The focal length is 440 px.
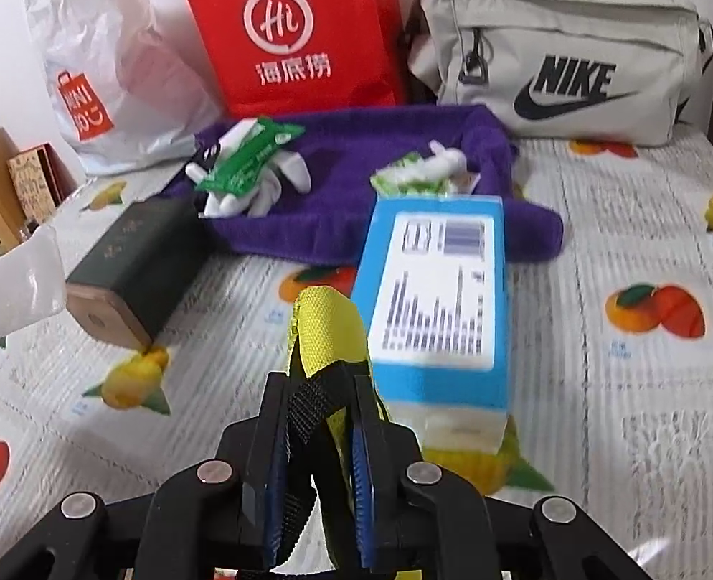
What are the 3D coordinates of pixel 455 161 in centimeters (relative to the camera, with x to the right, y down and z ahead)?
(8.6, -10.9, 35.9)

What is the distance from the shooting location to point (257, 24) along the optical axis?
43.6cm

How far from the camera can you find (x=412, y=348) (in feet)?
0.708

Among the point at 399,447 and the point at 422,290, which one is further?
the point at 422,290

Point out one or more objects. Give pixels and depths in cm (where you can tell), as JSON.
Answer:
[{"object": "pouch", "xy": [9, 289], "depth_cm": 21.0}, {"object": "yellow mesh bag", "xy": [327, 332]}]

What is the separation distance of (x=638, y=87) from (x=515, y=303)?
0.990ft

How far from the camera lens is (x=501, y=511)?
75 millimetres

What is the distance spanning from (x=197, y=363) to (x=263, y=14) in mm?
388

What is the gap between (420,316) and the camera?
0.747ft

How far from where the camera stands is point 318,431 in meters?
0.101

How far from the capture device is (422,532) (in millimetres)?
70

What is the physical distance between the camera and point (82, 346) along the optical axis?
0.337m

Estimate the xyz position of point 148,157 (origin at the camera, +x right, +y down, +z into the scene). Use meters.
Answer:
(-0.279, -0.179, 0.530)

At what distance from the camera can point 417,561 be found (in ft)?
0.223

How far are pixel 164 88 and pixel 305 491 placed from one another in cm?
54.2

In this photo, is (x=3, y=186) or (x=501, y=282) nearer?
(x=501, y=282)

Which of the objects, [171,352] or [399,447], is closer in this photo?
[399,447]

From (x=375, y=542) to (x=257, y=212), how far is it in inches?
14.00
